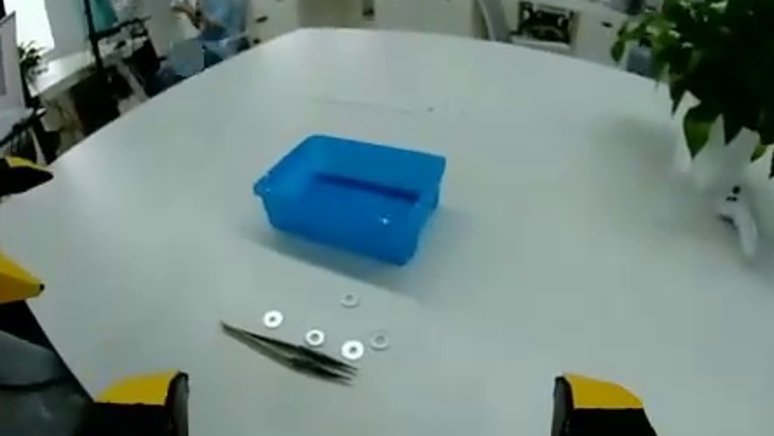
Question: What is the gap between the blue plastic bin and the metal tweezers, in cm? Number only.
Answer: 10.3

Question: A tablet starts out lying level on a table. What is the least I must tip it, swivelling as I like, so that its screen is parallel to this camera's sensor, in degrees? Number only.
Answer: 49

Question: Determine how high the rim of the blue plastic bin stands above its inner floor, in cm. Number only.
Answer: 4.9

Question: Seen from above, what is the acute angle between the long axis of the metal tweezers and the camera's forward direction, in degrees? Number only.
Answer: 73

